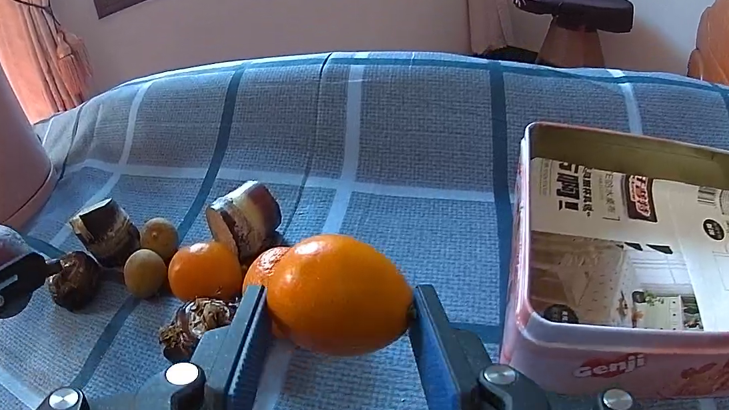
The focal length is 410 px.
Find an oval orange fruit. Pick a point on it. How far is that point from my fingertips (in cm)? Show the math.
Where the fingertips would meet: pixel (339, 302), depth ≈ 12.9 cm
Oval orange fruit: pixel (337, 297), depth ≈ 10.2 cm
Forward = object depth - fingertip depth = 10.2 - 12.9 = -2.7 cm
Right of the fingertips ≈ -0.1 cm
Down from the fingertips ≈ -0.9 cm
Distance = sqrt(forward^2 + right^2 + down^2) = sqrt((-2.7)^2 + (-0.1)^2 + (-0.9)^2) = 2.8 cm
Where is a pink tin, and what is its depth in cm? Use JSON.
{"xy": [567, 358], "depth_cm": 12.5}
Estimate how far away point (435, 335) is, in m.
0.089
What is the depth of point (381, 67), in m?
0.300
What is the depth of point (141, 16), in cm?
98.7
